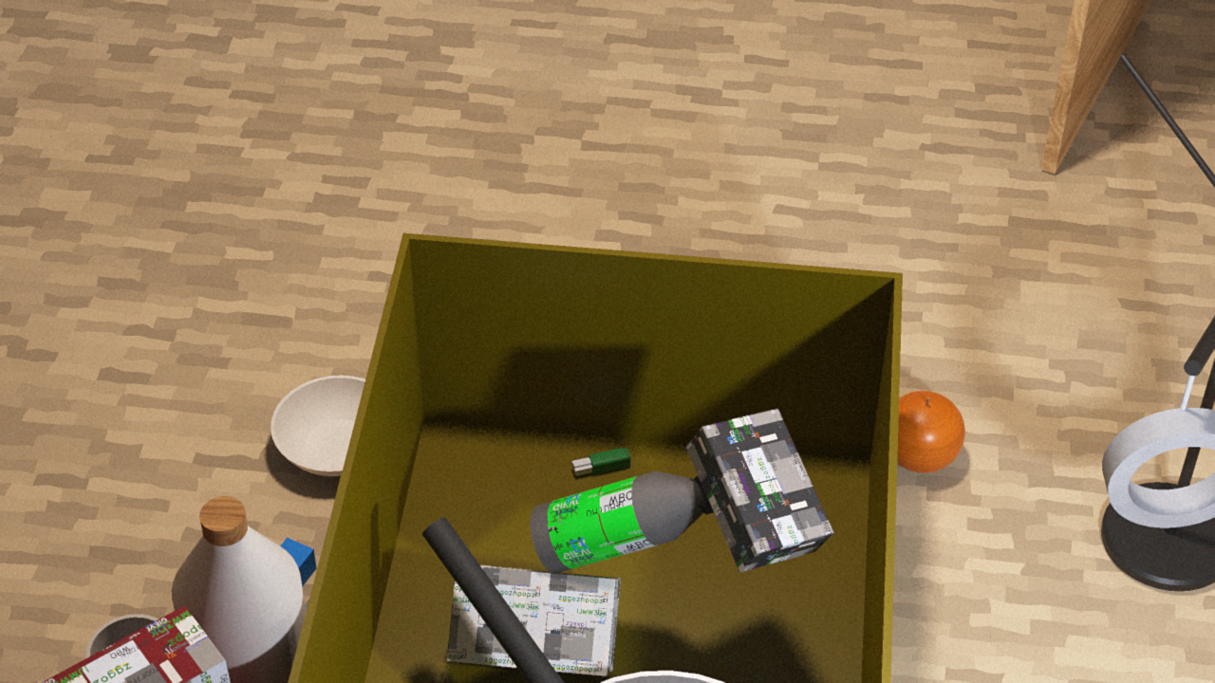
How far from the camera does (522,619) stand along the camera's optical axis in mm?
1697

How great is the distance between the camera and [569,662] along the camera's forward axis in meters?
1.692

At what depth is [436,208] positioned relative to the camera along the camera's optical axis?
2.128 metres

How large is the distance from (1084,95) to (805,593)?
25.36 inches

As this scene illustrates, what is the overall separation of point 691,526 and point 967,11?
2.507 ft

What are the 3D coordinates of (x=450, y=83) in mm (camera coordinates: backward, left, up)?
(-2256, 159, 262)

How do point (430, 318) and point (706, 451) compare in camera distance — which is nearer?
point (706, 451)

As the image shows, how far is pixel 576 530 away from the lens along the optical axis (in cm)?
167.5

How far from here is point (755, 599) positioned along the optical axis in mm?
1803

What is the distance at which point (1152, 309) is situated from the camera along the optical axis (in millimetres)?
2037

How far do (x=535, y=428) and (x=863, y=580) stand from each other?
31.7 cm

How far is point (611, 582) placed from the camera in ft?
5.561

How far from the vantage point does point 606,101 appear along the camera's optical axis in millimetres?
2237

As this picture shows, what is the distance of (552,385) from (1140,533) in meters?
0.504

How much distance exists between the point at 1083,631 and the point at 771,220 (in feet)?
1.745

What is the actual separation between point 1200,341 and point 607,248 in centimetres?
68.8

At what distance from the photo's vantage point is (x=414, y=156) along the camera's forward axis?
7.147ft

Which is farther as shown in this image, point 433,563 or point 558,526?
point 433,563

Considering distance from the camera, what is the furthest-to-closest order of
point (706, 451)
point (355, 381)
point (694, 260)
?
point (355, 381), point (694, 260), point (706, 451)

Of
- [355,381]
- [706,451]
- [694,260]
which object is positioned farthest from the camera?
[355,381]

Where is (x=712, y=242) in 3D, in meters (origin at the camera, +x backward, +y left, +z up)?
(-2.096, -0.099, 0.094)

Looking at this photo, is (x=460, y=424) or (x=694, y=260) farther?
(x=460, y=424)

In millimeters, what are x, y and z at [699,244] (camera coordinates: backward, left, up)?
(-2094, -86, 92)
